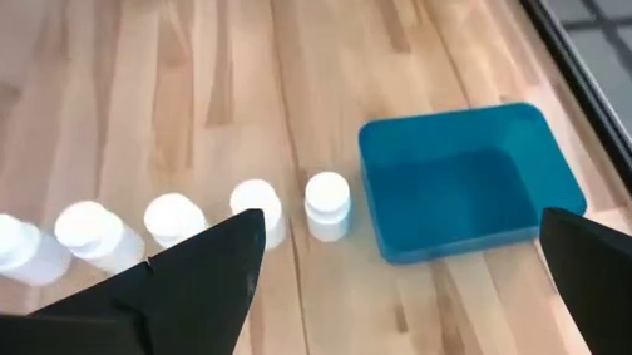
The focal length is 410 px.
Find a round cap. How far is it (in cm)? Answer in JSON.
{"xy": [325, 188], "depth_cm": 34.0}
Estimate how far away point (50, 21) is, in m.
0.498
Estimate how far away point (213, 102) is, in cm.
46.0
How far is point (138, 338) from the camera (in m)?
0.059
